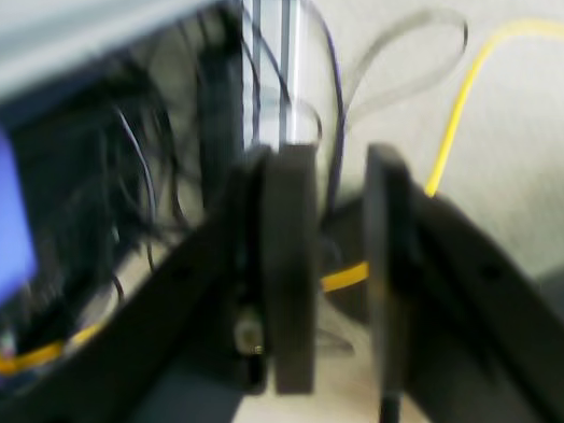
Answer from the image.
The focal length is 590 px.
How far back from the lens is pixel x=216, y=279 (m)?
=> 0.087
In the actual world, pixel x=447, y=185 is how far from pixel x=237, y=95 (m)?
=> 0.274
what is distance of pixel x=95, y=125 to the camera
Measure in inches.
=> 25.4
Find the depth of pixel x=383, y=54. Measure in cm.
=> 65.4
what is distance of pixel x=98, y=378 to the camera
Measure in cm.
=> 6.7
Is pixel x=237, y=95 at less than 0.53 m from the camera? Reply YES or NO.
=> NO
